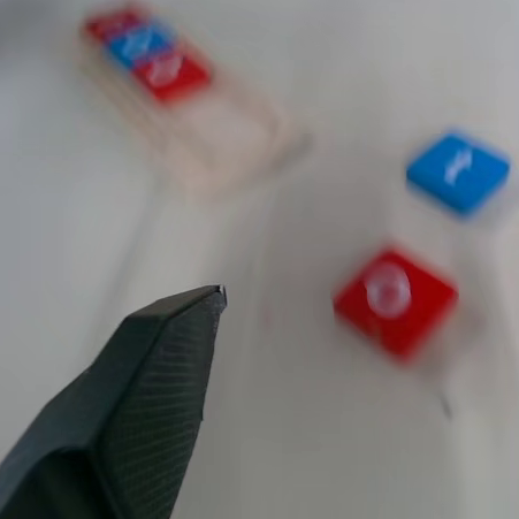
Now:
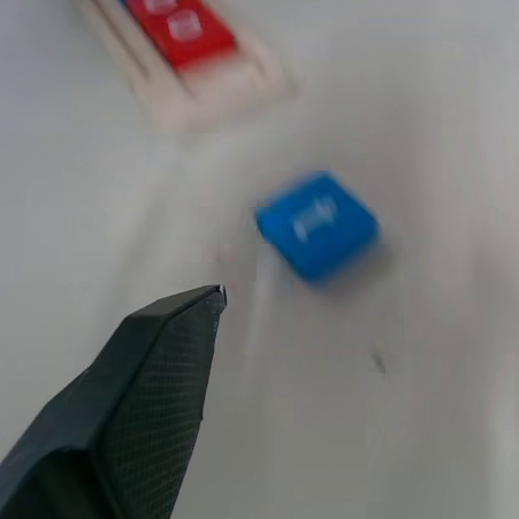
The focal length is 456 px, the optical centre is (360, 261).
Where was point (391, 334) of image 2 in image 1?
[454, 360]
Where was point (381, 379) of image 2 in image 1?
[454, 406]
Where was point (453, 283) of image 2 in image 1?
[504, 303]
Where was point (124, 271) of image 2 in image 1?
hidden
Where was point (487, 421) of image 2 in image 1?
out of view
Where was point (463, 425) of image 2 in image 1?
out of view
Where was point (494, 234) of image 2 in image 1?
out of view
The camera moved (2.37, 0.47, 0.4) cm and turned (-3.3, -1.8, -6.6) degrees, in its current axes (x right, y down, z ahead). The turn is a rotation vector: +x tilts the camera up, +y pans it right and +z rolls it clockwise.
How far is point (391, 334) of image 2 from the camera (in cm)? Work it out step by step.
Match in image 1: (454, 360)
Lens distortion: small
Corrected for the turn = (454, 360) rotated by (3.3, 1.8, 6.6) degrees = (457, 344)
Parallax in x = 457 - 391 = 66 px
Pixels from centre = 457 - 360 = 97 px
Depth = (focal length * move right - pixels from centre * move ahead) / parallax = (456 * 2.37 - 97 * 0.4) / 66 = (1080.72 - 38.8) / 66 = 1041.92 / 66 = 15.8 cm
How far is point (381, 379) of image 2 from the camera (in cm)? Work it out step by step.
Match in image 1: (454, 406)
Lens distortion: small
Corrected for the turn = (454, 406) rotated by (3.3, 1.8, 6.6) degrees = (452, 389)
Parallax in x = 452 - 381 = 71 px
Pixels from centre = 452 - 360 = 92 px
Depth = (focal length * move right - pixels from centre * move ahead) / parallax = (456 * 2.37 - 92 * 0.4) / 71 = (1080.72 - 36.8) / 71 = 1043.92 / 71 = 14.7 cm
